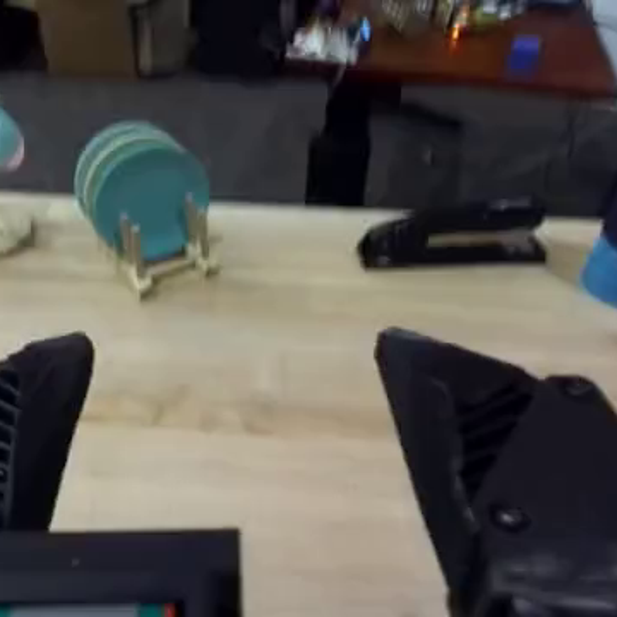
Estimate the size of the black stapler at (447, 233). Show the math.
Actual size ≈ 16.6 cm
Opposite edges: (365, 236), (533, 230)
Size in the image = √((533 - 365)² + (236 - 230)²) = 168 px
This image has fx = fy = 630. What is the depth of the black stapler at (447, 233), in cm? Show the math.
Depth = focal length · actual size / size in the image = 630 · 16.6 / 168 = 62.2 cm
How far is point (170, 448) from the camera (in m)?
0.458
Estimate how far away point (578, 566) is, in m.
0.098
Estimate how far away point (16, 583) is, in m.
0.094
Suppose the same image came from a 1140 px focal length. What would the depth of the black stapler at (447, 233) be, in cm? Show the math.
Depth = focal length · actual size / size in the image = 1140 · 16.6 / 168 = 112.6 cm
